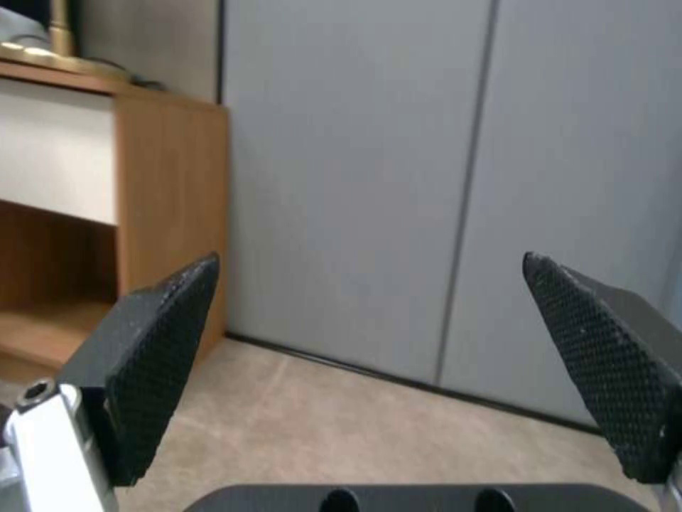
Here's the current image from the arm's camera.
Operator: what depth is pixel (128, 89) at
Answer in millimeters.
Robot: about 519 mm
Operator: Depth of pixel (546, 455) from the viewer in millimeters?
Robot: about 714 mm
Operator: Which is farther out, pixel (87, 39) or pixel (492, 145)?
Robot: pixel (87, 39)
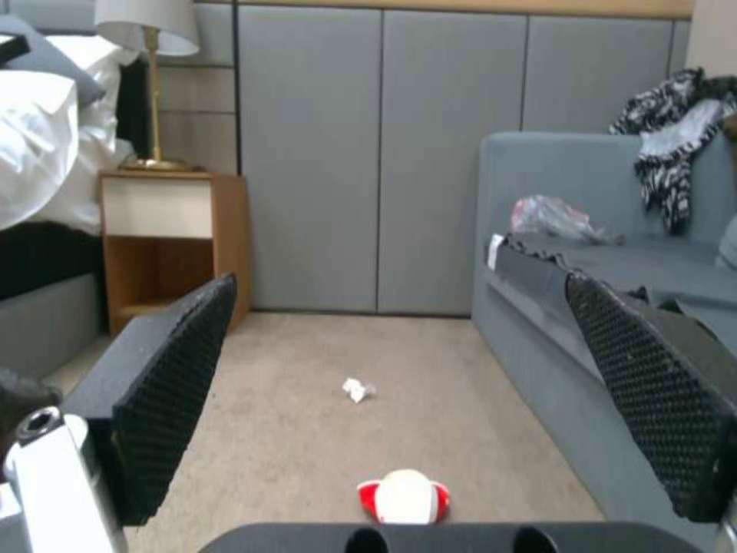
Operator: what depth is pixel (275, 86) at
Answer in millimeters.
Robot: about 1565 mm
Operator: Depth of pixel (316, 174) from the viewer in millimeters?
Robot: about 1636 mm
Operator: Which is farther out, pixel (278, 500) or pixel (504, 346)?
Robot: pixel (504, 346)
